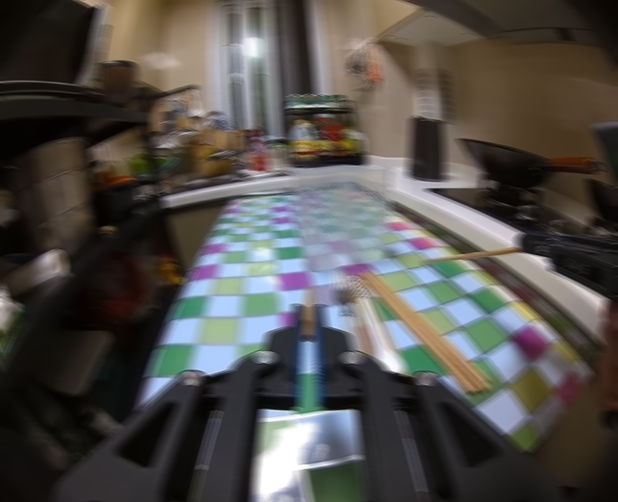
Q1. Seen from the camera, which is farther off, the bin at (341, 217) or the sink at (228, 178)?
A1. the sink

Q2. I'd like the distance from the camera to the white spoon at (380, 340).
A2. 228 mm

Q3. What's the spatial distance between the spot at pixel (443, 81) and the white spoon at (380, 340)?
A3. 1234 mm

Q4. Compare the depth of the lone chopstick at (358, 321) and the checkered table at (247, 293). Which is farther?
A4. the checkered table

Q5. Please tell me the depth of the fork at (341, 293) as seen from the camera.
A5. 315 mm

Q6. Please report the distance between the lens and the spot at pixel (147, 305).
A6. 722 mm

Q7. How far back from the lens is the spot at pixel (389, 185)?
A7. 343 mm

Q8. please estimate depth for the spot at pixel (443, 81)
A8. 803 mm

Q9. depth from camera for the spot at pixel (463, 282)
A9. 306 mm

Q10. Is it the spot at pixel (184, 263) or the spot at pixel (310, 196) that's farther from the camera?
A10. the spot at pixel (184, 263)

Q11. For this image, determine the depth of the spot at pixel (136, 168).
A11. 1038 mm

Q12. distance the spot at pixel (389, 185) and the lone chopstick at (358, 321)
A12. 209 mm

